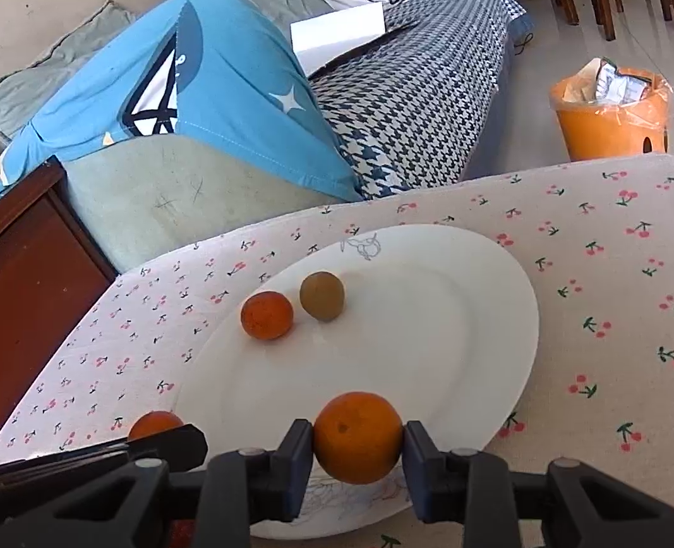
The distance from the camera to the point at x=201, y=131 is 37.2 centimeters.
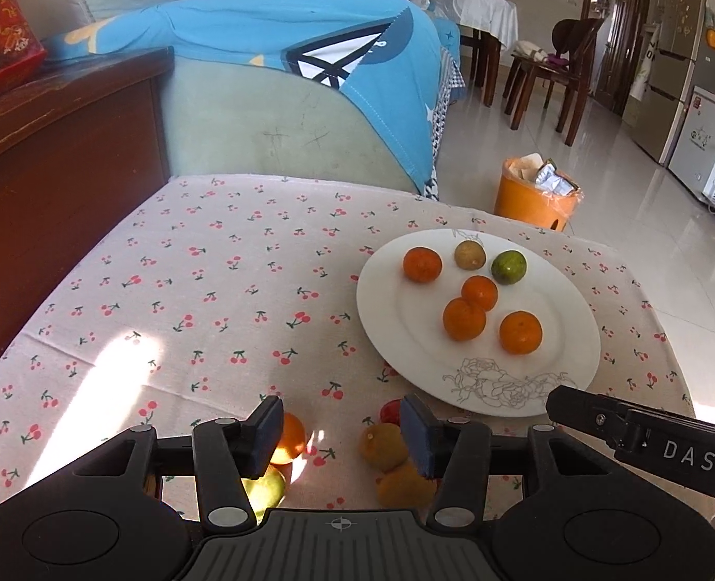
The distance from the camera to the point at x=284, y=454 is 19.0 centimeters.
